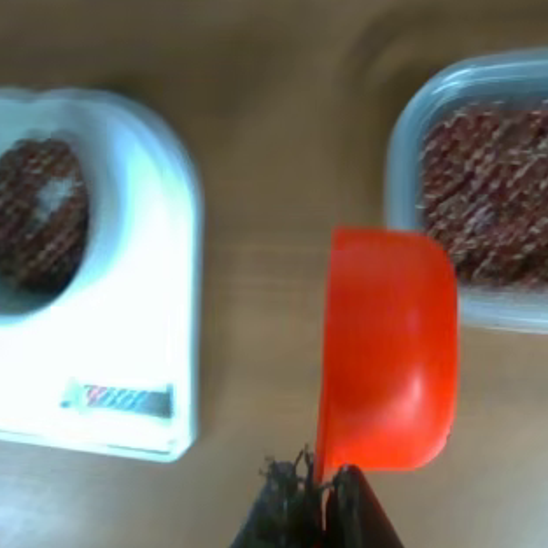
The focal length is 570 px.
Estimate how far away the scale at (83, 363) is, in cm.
36.6
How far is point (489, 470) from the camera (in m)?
0.329
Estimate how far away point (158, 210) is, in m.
0.329
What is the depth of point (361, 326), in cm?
10.5
